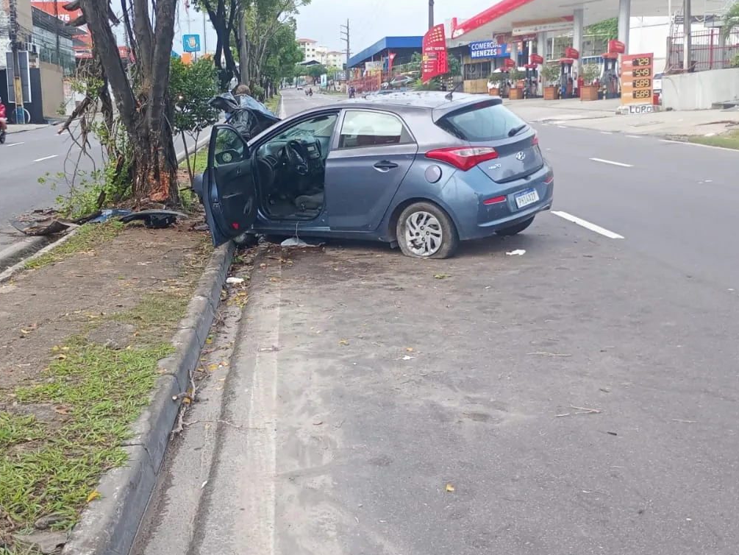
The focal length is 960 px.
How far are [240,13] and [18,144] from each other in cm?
829

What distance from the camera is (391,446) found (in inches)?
186

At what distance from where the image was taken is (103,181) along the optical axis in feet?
44.6

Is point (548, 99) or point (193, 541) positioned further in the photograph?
point (548, 99)

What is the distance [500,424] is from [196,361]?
2.18 meters

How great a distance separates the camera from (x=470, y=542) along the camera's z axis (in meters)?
3.75

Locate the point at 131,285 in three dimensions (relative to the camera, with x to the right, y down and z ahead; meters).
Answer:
(-1.99, 0.06, 7.99)

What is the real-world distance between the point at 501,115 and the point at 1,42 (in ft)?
165

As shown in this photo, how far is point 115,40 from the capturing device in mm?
11694

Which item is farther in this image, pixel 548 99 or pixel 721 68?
pixel 548 99

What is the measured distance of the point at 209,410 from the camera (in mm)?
5346

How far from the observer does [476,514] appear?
399 cm

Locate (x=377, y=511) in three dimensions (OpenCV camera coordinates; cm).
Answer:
(3, 98, 404)

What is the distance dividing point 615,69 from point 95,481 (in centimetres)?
5198

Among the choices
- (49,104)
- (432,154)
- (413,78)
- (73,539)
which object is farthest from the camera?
(413,78)

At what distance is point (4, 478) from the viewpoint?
12.9 feet

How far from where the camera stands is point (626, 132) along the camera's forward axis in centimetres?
2929

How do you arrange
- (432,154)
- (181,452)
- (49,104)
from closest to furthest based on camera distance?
(181,452) < (432,154) < (49,104)

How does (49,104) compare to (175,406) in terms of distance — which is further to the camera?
(49,104)

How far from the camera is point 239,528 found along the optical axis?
3.94 m

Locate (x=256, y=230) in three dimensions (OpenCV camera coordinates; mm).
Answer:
(-1168, -489, 9897)

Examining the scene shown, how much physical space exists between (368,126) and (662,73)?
3322 centimetres

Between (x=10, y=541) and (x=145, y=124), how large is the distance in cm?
899
